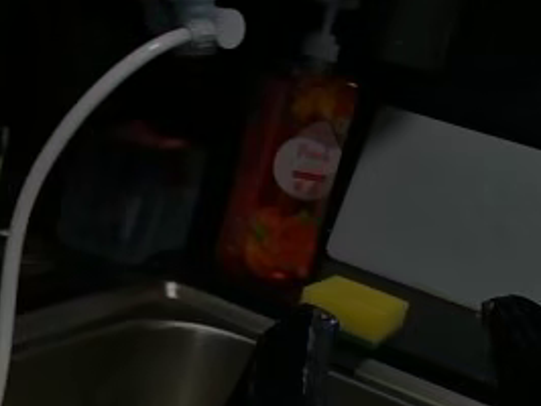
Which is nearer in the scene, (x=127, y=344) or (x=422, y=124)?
(x=127, y=344)

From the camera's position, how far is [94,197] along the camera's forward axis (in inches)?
28.45

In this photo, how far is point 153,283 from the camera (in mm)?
742

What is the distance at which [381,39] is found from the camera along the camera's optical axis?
3.188ft

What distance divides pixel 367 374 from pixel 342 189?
0.328 meters

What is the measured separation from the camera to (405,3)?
0.949 meters

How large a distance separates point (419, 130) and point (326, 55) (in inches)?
7.92

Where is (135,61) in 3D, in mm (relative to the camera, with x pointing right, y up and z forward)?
(-88, 92, 548)

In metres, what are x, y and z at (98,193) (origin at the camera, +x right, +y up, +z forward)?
(-0.147, 0.008, 0.721)

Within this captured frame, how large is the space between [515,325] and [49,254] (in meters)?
0.614

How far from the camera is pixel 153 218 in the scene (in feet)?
2.504

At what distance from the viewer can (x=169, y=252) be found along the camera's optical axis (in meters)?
0.805

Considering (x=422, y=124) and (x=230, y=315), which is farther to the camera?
(x=422, y=124)

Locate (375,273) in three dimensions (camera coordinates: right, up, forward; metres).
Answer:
(0.120, -0.080, 0.934)

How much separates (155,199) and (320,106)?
0.176 m

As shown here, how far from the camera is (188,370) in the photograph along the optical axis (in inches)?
28.19

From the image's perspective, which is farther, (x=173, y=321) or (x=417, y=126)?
(x=417, y=126)

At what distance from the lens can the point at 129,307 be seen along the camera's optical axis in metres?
0.700

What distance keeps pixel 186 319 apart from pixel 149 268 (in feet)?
0.215

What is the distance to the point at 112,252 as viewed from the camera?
740 millimetres

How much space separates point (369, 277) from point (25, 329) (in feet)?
1.434
